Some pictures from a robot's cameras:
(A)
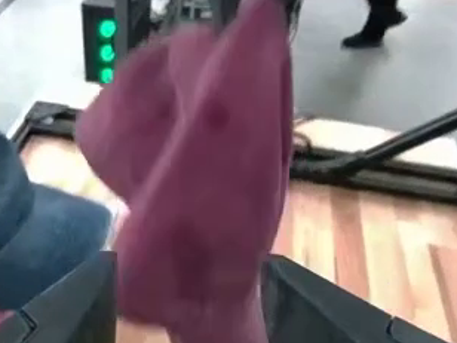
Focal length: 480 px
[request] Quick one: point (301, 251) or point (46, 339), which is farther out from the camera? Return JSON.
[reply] {"value": "point (301, 251)"}
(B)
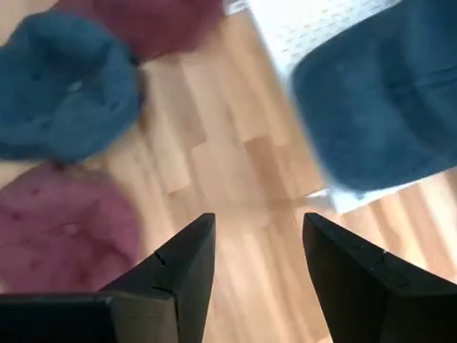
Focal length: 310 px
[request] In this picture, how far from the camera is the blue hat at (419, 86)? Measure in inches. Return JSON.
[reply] {"value_in": 9.6}
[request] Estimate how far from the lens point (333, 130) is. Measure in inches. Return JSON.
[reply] {"value_in": 10.4}
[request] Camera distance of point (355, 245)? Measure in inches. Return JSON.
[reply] {"value_in": 3.0}
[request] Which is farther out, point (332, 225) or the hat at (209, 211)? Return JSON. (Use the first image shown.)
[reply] {"value": "point (332, 225)"}
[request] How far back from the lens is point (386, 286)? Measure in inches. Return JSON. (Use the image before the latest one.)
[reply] {"value_in": 26.3}
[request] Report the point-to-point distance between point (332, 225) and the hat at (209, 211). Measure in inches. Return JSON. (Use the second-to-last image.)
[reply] {"value_in": 23.6}
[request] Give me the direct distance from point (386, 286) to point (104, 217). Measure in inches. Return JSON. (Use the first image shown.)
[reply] {"value_in": 15.9}
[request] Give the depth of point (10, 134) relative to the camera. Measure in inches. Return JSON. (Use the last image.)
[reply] {"value_in": 14.2}
